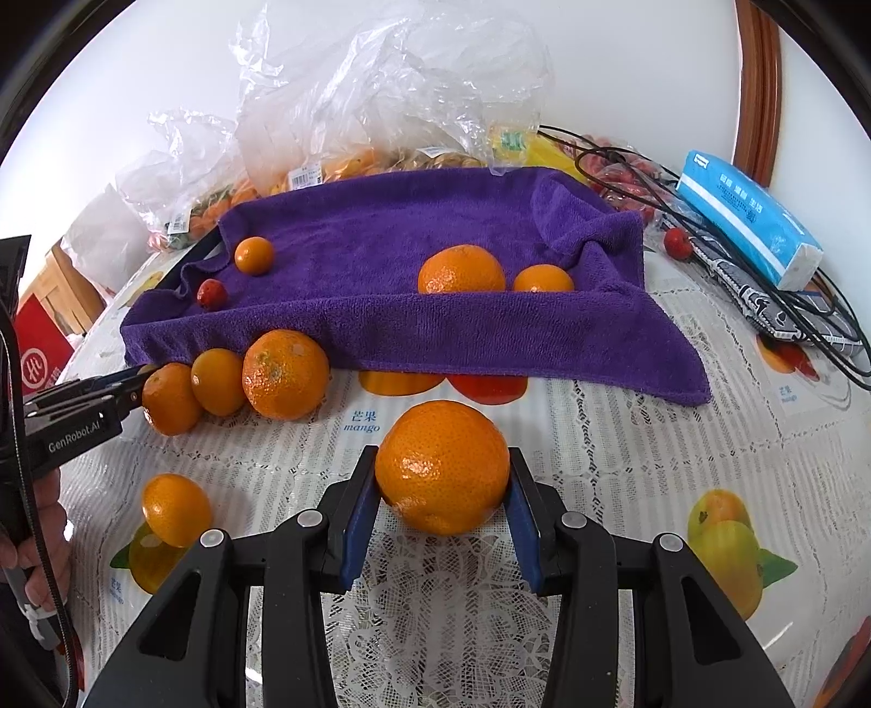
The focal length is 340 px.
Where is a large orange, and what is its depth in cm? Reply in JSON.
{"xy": [442, 458], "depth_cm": 9.1}
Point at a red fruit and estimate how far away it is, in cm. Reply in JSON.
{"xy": [675, 242], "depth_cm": 21.0}
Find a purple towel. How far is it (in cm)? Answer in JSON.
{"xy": [355, 242], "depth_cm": 24.6}
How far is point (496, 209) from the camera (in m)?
0.27
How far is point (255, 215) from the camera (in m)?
0.29
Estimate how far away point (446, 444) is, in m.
0.09
